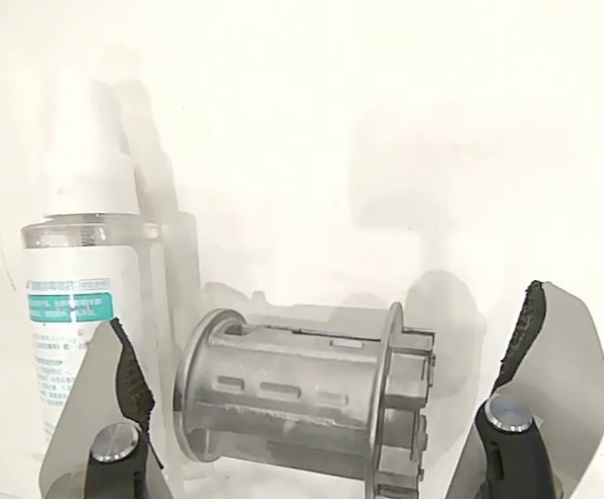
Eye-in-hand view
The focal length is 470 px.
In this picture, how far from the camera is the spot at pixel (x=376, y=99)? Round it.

16 centimetres.

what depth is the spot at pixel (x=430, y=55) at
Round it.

16 centimetres.

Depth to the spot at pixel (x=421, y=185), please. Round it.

16 centimetres.

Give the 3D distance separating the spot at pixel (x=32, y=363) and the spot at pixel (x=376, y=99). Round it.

16 centimetres.

